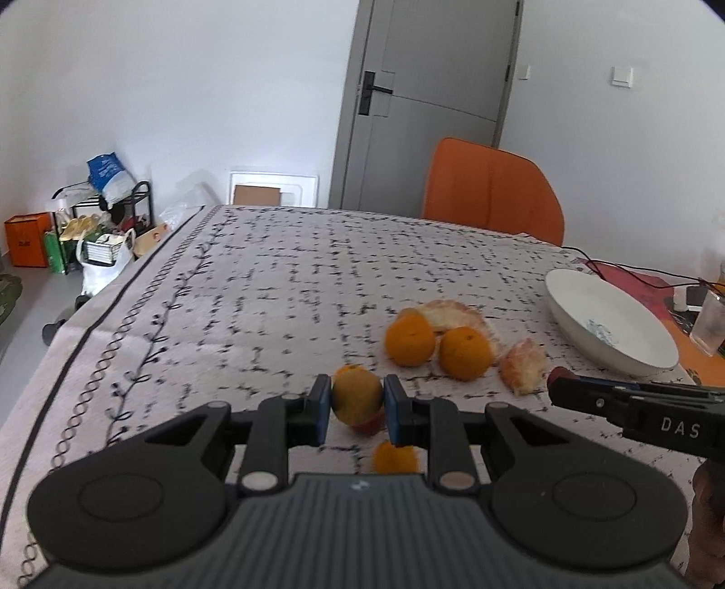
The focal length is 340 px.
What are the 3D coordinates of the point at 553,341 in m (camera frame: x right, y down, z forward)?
(0.204, 0.041, 0.312)

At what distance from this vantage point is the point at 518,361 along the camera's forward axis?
24.9cm

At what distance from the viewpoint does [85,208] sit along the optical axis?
4.350 feet

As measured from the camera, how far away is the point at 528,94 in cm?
131.3

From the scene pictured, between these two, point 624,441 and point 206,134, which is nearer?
point 624,441

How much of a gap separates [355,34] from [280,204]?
975 mm

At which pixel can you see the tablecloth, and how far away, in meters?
(253, 295), 0.296 meters

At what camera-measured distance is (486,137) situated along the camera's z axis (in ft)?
5.30

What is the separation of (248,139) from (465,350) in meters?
1.65

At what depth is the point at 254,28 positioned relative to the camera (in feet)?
3.85

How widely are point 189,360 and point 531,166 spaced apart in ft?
3.28

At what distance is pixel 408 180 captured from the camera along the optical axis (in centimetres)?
170.9

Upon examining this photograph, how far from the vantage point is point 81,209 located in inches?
52.46

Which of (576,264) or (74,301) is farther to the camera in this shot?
(74,301)

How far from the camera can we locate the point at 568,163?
3.661 ft

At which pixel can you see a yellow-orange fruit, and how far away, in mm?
(356,395), 134 mm

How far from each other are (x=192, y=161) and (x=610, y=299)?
1820mm

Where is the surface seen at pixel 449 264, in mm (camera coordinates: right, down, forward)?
(115, -50, 424)

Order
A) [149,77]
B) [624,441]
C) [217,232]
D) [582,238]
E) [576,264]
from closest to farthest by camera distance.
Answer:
[624,441]
[217,232]
[576,264]
[582,238]
[149,77]
